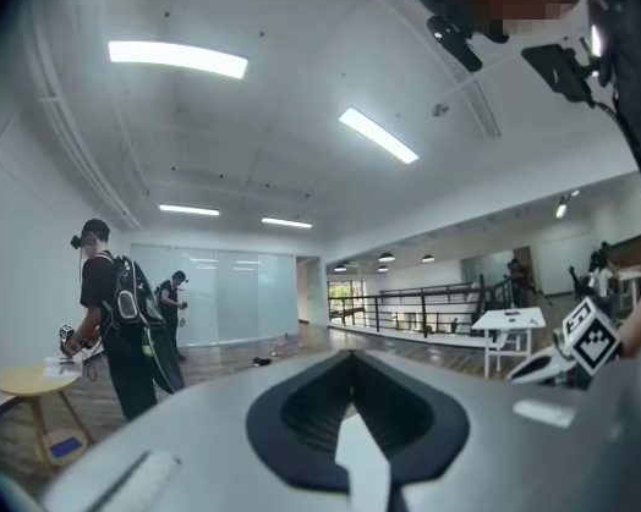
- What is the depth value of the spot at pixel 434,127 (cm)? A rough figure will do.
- The depth is 222 cm.
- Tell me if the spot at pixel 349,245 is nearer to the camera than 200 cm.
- No
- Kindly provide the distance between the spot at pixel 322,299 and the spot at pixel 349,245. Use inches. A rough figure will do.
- They're about 70 in apart.
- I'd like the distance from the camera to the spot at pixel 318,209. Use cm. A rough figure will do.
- 482 cm from the camera.
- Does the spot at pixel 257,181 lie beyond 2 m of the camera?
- Yes
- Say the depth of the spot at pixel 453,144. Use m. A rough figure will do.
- Approximately 2.45 m.
